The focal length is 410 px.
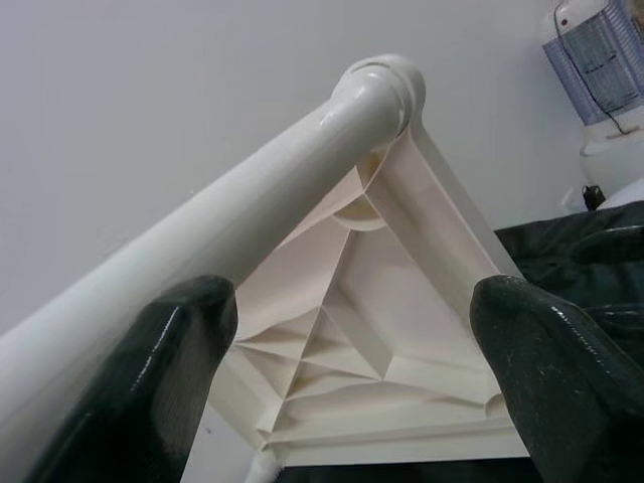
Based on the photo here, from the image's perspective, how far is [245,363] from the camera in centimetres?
56.1

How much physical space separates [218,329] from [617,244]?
65.3 cm

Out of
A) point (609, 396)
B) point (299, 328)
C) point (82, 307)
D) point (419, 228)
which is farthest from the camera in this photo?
point (299, 328)

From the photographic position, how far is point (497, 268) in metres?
0.29

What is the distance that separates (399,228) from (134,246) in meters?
0.24

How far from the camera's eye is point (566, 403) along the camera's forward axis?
6.7 centimetres

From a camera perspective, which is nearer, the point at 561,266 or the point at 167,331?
the point at 167,331

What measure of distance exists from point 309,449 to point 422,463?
0.632ft

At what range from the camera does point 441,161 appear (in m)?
0.28

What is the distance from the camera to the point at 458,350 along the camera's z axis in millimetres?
380

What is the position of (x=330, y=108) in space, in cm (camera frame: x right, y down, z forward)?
(0.3, -6.7, 20.7)

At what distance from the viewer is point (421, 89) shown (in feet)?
0.83

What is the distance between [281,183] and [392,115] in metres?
0.10

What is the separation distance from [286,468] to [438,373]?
36.7cm

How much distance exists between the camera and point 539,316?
7.4 cm

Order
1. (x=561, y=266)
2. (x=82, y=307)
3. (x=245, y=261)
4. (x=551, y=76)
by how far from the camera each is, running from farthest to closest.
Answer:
(x=551, y=76)
(x=561, y=266)
(x=245, y=261)
(x=82, y=307)

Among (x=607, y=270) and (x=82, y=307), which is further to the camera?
(x=607, y=270)

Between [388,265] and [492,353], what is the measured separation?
0.27 m

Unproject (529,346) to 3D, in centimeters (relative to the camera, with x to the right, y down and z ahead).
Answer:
(3.8, 2.0, 7.7)

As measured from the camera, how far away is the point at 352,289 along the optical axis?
417 millimetres

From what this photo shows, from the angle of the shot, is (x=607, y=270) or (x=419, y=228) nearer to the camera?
(x=419, y=228)

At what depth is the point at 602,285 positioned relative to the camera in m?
0.54

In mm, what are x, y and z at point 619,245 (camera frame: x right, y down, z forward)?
(413, 5, 577)
